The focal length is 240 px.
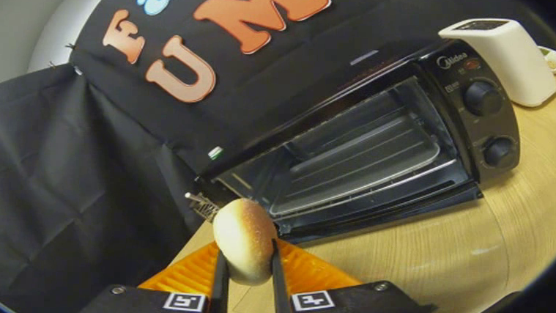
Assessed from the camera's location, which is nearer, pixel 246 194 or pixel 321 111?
pixel 321 111

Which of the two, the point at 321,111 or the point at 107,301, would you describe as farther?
the point at 321,111

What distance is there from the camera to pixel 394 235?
25.6 centimetres

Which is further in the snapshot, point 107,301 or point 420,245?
point 420,245

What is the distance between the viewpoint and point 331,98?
0.224m

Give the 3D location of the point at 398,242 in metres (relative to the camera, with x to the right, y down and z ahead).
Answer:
(0.151, 0.119, 0.241)

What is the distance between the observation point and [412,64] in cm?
16.5

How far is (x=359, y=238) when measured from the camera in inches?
11.65

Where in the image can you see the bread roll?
(245,237)

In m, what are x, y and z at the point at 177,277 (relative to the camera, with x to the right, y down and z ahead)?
(-0.047, 0.069, 0.093)

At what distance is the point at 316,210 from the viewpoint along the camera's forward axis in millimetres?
321

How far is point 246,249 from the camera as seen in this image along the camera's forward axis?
0.122 metres

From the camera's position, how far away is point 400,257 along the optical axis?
0.724 feet

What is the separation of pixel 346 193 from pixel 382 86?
160mm

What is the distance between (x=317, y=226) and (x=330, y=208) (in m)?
0.044

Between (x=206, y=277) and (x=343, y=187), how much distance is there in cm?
24.3

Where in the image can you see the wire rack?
[360,160]

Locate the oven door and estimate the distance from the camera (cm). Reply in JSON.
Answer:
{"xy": [397, 212], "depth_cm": 25.6}

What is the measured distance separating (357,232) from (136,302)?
30.7cm

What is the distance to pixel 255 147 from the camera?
0.909 feet
